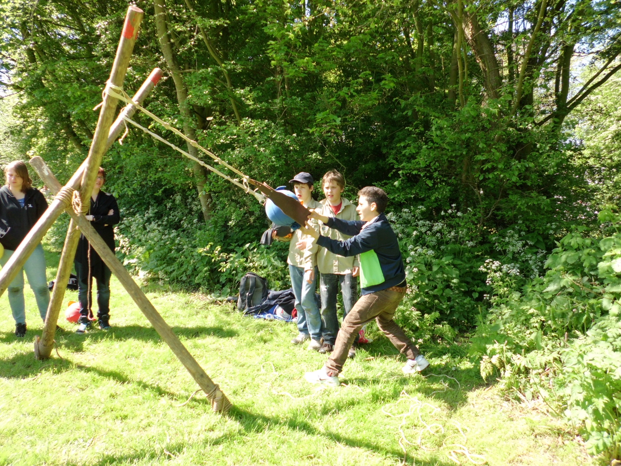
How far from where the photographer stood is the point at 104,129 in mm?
2807

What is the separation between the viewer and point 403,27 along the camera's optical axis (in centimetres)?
720

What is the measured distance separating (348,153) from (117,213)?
439 cm

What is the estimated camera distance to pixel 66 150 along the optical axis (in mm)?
9859

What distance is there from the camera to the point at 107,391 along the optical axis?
10.5ft

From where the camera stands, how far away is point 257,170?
6.05m

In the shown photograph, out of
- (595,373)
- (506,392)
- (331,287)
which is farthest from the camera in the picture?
(331,287)

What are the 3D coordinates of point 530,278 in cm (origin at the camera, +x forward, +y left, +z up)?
(488, -282, -59)

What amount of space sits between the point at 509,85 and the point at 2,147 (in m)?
16.8

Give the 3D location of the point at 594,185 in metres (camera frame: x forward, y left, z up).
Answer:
(6.42, -4.79, 0.79)

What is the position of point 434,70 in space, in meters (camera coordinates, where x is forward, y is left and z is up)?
(7.09, -2.31, 3.03)

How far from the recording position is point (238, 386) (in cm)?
333

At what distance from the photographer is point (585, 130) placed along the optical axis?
814 cm

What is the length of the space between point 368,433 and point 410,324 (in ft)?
5.47

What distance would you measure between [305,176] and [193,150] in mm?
4012

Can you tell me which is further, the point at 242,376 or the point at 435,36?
the point at 435,36

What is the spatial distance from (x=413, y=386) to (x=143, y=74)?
21.8 feet

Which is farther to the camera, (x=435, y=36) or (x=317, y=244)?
(x=435, y=36)

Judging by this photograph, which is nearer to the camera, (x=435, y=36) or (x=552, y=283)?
(x=552, y=283)

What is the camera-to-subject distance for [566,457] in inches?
95.5

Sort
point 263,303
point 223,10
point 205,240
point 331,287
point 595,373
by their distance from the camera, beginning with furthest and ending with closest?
point 223,10, point 205,240, point 263,303, point 331,287, point 595,373

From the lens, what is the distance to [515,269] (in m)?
4.55

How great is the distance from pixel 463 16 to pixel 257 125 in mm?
3548
